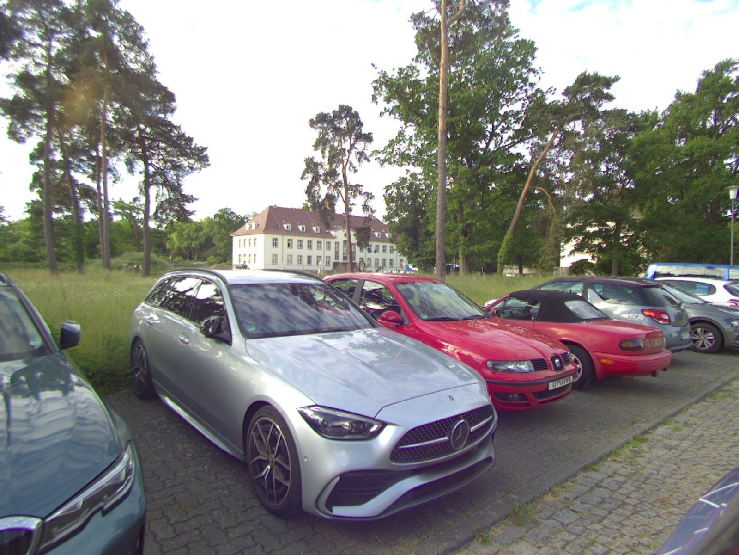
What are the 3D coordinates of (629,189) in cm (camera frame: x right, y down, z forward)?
(3047, -998, 5562)

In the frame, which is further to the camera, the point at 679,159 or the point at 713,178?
the point at 679,159

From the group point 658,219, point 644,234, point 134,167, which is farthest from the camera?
point 644,234

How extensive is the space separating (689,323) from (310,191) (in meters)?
51.0

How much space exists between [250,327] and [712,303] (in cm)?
1025

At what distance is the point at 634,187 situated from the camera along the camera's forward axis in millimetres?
55042

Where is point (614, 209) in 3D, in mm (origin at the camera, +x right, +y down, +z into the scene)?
(26159, -6969, 50480)

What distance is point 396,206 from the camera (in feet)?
245

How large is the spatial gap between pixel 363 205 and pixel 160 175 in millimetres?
24814

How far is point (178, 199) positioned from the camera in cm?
4527

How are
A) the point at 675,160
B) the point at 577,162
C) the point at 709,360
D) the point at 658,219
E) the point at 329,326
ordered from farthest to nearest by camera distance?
the point at 675,160
the point at 658,219
the point at 577,162
the point at 709,360
the point at 329,326

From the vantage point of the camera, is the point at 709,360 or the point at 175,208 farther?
the point at 175,208

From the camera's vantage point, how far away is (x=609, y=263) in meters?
62.8

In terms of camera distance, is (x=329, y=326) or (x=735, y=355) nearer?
(x=329, y=326)

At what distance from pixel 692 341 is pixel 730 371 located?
36.1 inches

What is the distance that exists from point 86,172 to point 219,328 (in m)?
51.5

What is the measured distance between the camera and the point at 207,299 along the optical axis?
4.34 m

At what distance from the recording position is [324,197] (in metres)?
57.7

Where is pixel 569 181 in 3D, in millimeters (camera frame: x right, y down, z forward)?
(19281, -8890, 45406)

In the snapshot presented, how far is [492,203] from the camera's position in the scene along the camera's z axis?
4539 cm

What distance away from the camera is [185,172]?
46182 millimetres

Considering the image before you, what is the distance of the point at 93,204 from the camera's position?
151ft

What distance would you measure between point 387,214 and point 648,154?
37457 millimetres
